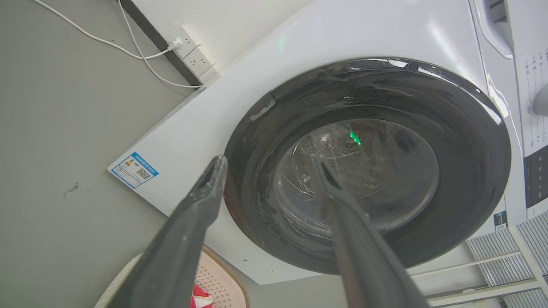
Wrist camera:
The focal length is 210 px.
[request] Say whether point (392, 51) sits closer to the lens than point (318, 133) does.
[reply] yes
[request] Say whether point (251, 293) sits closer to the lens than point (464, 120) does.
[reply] no
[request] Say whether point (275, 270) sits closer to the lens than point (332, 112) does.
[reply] no
